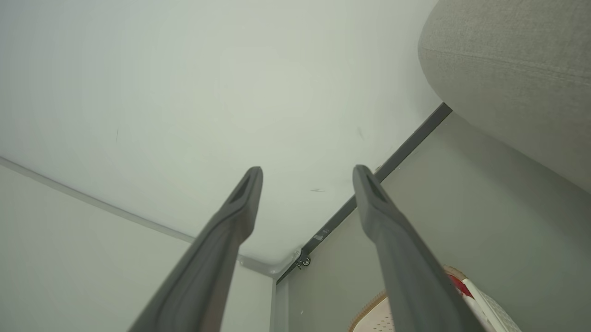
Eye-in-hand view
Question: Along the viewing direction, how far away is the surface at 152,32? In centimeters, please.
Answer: Estimated at 56.3 centimeters.

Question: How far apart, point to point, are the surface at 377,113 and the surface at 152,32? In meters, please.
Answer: It comes to 0.646 meters.

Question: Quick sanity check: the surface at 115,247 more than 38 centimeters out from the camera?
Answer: Yes.

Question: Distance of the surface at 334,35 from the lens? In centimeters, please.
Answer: 58.1 centimeters or so.

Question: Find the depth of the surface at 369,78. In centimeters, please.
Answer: Somewhere near 64.1 centimeters.

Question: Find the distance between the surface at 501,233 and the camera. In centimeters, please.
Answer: 46.5 centimeters or so.

